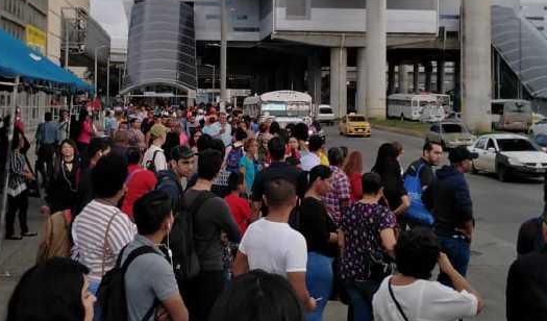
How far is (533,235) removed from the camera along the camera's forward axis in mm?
5155

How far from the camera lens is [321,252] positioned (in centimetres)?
558

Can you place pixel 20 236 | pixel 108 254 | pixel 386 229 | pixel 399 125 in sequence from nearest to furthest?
pixel 108 254 → pixel 386 229 → pixel 20 236 → pixel 399 125

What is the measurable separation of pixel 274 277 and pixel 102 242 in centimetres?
237

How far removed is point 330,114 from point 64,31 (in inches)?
966

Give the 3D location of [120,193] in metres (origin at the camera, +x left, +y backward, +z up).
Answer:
(1.04, -4.48, -0.22)

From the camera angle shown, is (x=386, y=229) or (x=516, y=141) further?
(x=516, y=141)

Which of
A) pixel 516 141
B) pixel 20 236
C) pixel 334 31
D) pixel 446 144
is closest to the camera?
pixel 20 236

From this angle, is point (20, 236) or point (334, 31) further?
point (334, 31)

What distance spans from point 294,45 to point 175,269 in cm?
7659

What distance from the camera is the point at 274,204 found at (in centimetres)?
439

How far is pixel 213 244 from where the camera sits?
195 inches

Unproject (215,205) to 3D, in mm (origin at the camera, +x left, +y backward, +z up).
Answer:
(436, -4941, -338)

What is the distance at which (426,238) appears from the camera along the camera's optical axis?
3588mm

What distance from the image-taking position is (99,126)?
31.6 m

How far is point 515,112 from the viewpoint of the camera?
163 ft

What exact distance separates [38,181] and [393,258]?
42.4 ft

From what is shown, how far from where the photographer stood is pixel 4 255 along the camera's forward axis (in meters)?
9.39

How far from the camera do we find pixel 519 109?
50.4 meters

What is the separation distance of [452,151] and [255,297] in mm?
5501

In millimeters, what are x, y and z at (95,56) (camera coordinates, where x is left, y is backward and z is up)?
(11916, -44319, 6930)

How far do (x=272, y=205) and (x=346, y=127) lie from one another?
39146mm

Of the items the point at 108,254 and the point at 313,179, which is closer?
the point at 108,254
